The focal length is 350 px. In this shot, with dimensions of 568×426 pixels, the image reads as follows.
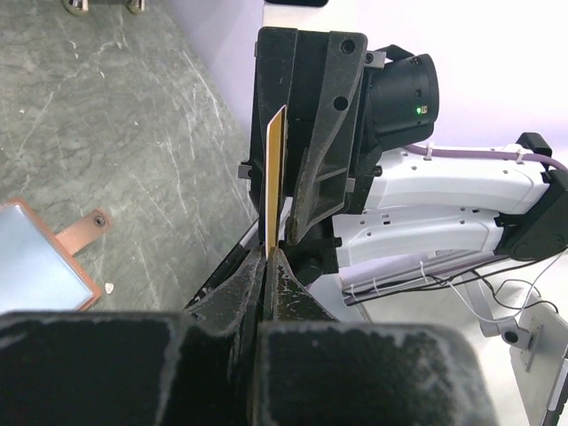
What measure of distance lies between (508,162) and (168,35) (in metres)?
0.54

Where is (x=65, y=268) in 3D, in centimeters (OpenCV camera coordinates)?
(-18.1, 4.4, 28.5)

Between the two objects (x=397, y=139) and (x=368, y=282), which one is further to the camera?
(x=368, y=282)

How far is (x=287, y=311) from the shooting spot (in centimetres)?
8.1

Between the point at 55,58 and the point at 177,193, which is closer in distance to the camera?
the point at 55,58

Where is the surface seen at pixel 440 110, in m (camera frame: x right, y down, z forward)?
(0.284, -0.189, 0.624)

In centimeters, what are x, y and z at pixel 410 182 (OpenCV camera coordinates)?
(12.5, -3.2, 34.0)

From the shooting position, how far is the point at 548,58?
545mm

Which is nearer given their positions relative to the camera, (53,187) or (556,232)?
(53,187)

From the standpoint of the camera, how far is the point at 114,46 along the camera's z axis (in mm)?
455

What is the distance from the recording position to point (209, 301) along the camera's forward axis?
0.287ft

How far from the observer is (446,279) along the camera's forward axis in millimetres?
710

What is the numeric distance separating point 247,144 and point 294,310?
62.5 centimetres

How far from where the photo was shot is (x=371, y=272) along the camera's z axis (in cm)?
78.8

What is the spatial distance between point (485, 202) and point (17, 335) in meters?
0.41

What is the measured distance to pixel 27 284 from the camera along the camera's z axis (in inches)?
10.20

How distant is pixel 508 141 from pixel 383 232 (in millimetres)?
382

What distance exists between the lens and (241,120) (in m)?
0.73

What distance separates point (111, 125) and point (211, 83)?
0.963ft

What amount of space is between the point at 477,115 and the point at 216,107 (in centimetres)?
46.5

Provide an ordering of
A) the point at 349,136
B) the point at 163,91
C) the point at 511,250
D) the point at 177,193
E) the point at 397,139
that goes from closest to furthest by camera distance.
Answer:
the point at 349,136, the point at 397,139, the point at 511,250, the point at 177,193, the point at 163,91

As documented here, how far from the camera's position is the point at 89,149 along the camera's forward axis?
36.4 cm

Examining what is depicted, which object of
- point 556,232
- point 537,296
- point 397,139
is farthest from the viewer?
point 537,296
